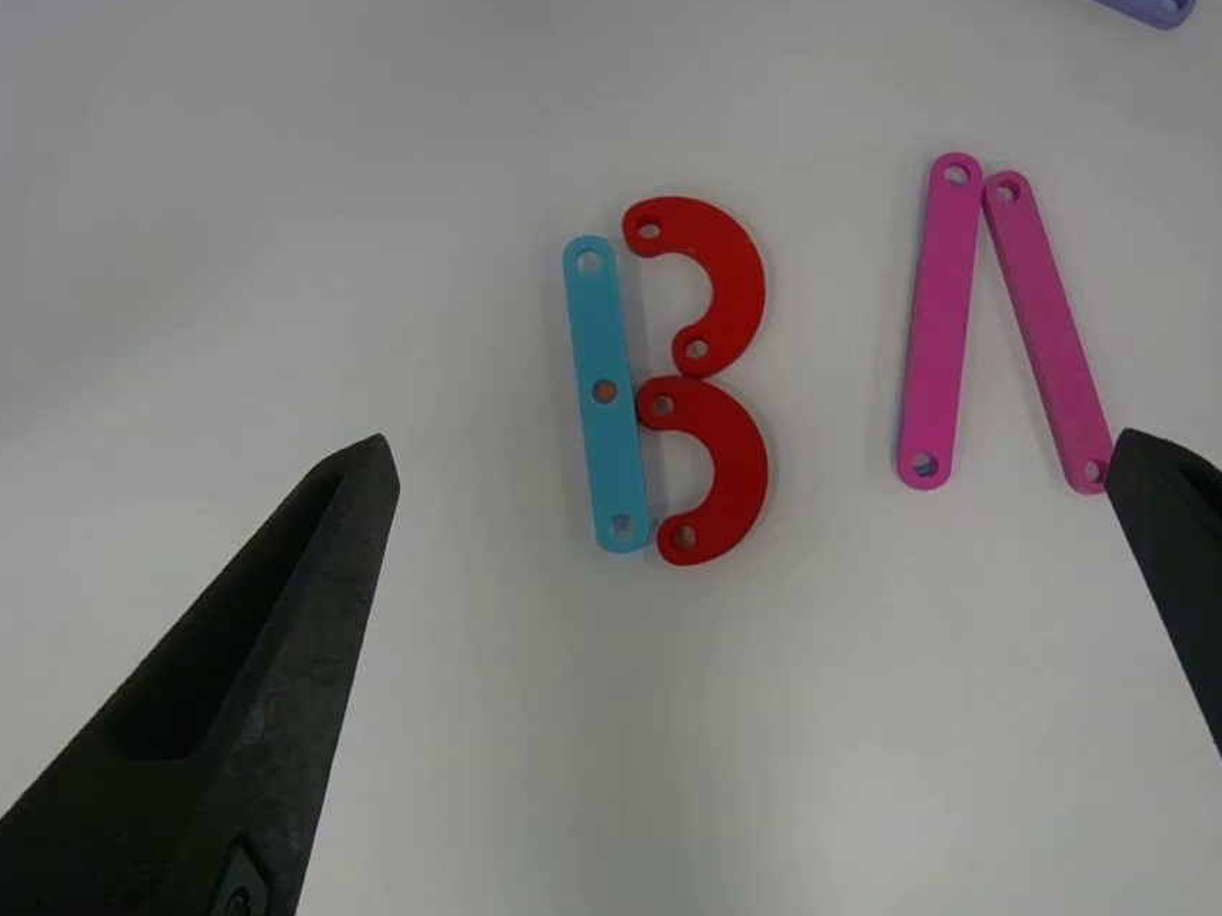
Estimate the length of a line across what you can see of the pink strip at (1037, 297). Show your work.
True size ≈ 12.9 cm
Endpoints: (999, 173), (1098, 491)
Apparent size = √((1098 - 999)² + (491 - 173)²) = 333 px
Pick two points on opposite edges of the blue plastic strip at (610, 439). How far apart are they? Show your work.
True size ≈ 12.0 cm
Endpoints: (585, 236), (625, 552)
Apparent size = √((625 - 585)² + (552 - 236)²) = 319 px
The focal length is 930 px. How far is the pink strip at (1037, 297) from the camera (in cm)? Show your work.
Distance = focal length · true size / apparent size = 930 · 12.9 / 333 = 36.0 cm
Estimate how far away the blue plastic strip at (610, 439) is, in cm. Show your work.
Distance = focal length · true size / apparent size = 930 · 12.0 / 319 = 35.0 cm
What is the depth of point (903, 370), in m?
0.351
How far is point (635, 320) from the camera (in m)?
0.354
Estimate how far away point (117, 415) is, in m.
0.354
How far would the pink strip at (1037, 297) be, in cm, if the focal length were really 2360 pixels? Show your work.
Distance = focal length · true size / apparent size = 2360 · 12.9 / 333 = 91.4 cm
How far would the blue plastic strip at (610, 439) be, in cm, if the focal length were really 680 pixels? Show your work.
Distance = focal length · true size / apparent size = 680 · 12.0 / 319 = 25.6 cm
